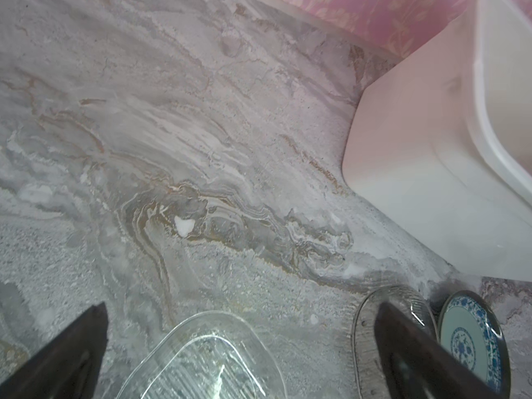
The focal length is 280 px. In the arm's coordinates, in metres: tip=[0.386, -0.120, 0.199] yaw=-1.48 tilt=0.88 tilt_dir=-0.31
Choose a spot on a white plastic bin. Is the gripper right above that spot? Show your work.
White plastic bin: pixel (491, 156)
Where the gripper would land: (155, 281)
Error right in the picture ~ 0.218 m
Error up in the picture ~ 0.088 m
Picture right, in the arm's axes = (cos(yaw), sin(yaw)) = (cos(-1.48), sin(-1.48)) = (0.091, -0.996)
Picture up, in the arm's axes = (-sin(yaw), cos(yaw)) = (0.996, 0.091)
Move = error right * picture right + error up * picture up = 0.218 * (0.091, -0.996) + 0.088 * (0.996, 0.091) = (0.107, -0.209) m
Target = tip + move = (0.386, -0.120) + (0.107, -0.209) = (0.493, -0.329) m
Distance to move = sqrt(0.107**2 + (-0.209)**2) = 0.235 m
Lined up (within 0.02 m)? 0.235 >= 0.02, so no
